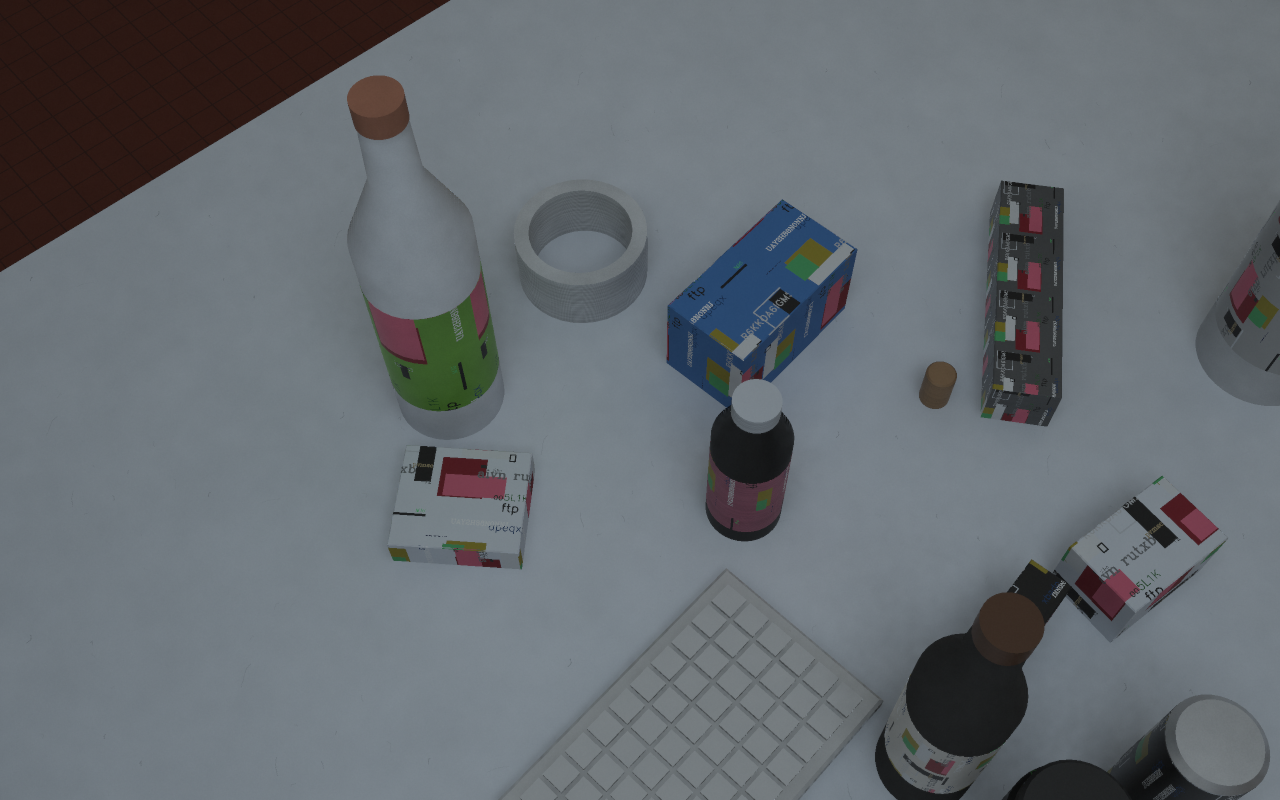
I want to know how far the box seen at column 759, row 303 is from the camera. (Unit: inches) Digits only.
35
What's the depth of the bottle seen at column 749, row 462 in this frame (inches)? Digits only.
31
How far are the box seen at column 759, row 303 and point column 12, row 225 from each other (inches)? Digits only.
54
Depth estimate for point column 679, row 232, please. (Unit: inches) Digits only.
40
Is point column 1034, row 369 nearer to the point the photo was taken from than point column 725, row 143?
Yes
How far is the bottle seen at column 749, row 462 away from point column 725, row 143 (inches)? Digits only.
14
